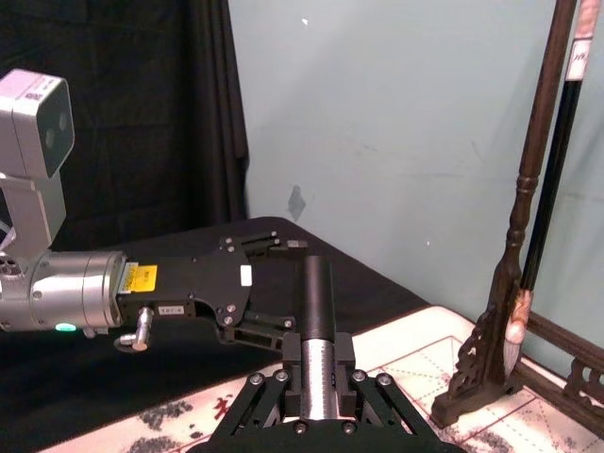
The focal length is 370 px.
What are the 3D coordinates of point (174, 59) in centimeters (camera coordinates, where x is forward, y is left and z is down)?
(76.1, 26.6, -34.7)

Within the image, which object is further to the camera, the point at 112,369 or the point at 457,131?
the point at 457,131

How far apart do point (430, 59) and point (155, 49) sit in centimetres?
56.3

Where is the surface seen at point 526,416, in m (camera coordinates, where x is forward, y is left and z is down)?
(0.314, -0.191, 0.162)

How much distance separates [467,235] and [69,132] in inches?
15.84

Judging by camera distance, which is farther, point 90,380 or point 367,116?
point 367,116

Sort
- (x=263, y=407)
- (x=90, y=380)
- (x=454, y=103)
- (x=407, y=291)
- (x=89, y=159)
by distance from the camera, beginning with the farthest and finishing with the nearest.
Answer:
1. (x=89, y=159)
2. (x=407, y=291)
3. (x=454, y=103)
4. (x=90, y=380)
5. (x=263, y=407)

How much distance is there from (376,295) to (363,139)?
22.7 cm

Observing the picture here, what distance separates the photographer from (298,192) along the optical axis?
2.338 ft

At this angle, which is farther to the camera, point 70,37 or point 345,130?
point 70,37

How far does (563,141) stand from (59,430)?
0.42 metres

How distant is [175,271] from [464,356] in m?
0.24

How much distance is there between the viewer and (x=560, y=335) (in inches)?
10.17

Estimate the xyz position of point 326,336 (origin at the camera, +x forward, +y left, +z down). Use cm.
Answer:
(15.7, -1.0, 4.6)

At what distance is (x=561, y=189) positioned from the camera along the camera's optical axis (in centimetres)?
34.5

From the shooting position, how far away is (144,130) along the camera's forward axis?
760 millimetres

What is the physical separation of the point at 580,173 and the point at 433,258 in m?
0.19

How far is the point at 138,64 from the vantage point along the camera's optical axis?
723 millimetres

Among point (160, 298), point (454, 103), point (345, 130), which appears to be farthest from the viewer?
point (345, 130)

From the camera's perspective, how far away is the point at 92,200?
2.407ft

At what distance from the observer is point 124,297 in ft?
0.87

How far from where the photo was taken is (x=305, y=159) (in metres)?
0.67

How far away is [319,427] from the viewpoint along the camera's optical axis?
111 mm
